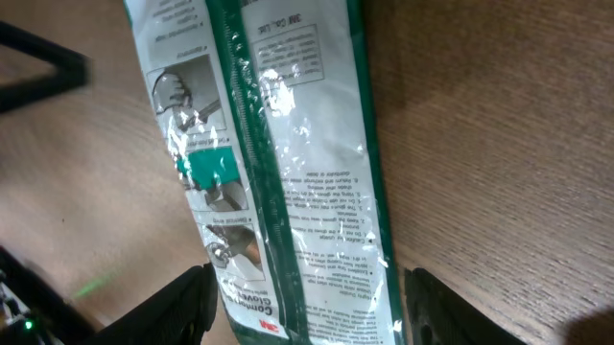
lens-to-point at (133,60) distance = 8.4 inches
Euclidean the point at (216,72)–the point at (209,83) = 0.3 inches
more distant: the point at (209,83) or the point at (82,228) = the point at (82,228)
